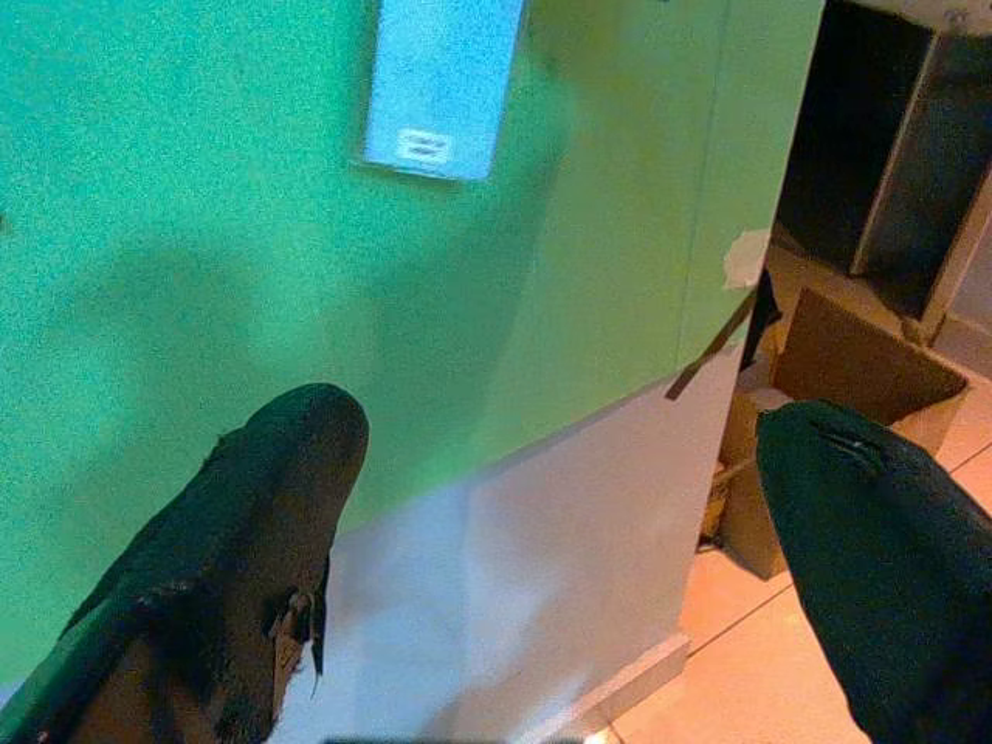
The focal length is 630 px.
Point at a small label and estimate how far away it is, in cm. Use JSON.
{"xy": [419, 146], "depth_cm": 25.2}
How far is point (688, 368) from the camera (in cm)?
46.8
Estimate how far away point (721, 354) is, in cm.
48.3
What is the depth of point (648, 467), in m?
0.52
